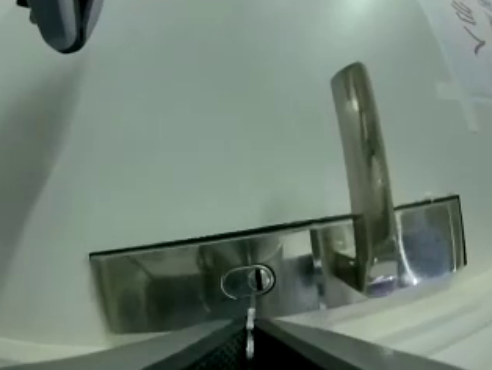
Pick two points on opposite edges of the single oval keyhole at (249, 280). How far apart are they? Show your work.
Actual size ≈ 3.9 cm
Edge pixels: (221, 287), (273, 275)
Apparent size = sqrt((273 - 221)^2 + (287 - 275)^2) = 53 px
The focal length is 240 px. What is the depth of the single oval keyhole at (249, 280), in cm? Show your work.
Depth = focal length * actual size / apparent size = 240 * 3.9 / 53 = 17.7 cm
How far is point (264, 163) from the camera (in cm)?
18.1
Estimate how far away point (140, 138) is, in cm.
18.2
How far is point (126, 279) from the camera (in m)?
0.169
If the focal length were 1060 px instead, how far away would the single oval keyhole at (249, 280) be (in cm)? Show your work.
Depth = focal length * actual size / apparent size = 1060 * 3.9 / 53 = 78.0 cm
